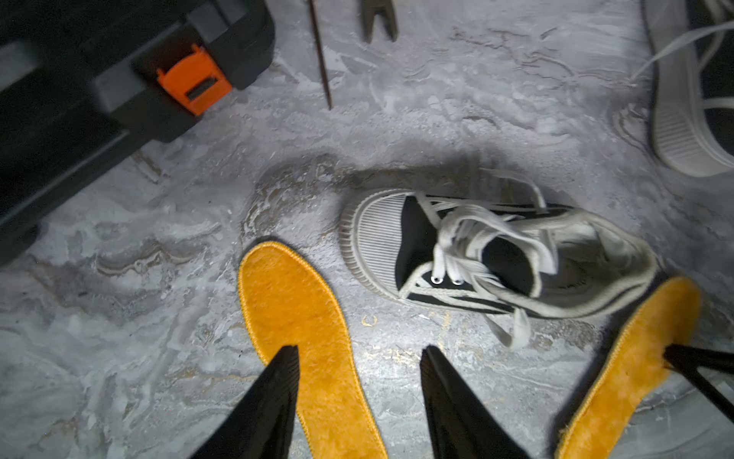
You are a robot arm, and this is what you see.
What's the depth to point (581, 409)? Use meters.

I'd estimate 0.252 m.

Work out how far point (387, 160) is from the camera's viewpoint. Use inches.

Roughly 9.6 in from the viewpoint.

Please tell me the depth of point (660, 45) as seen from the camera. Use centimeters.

The camera is 27.1 cm from point (660, 45).

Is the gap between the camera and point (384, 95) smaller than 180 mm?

no

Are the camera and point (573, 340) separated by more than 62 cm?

no

